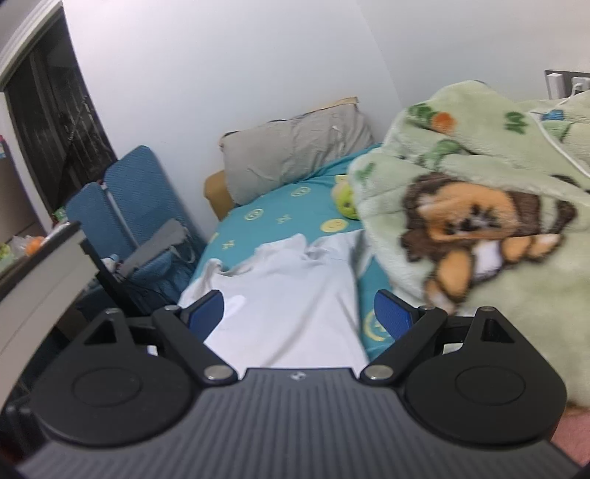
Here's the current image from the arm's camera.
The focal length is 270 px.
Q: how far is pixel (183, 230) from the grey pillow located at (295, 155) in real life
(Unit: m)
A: Straight line: 0.631 m.
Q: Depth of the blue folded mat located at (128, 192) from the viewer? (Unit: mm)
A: The camera is 1283 mm from the blue folded mat located at (128, 192).
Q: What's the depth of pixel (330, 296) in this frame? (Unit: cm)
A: Its depth is about 44.1 cm.
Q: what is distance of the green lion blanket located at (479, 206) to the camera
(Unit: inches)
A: The camera is 8.3 in from the green lion blanket located at (479, 206).
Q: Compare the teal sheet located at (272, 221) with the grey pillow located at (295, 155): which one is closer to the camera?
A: The nearer one is the teal sheet.
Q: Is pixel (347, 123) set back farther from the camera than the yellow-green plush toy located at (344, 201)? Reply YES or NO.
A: YES
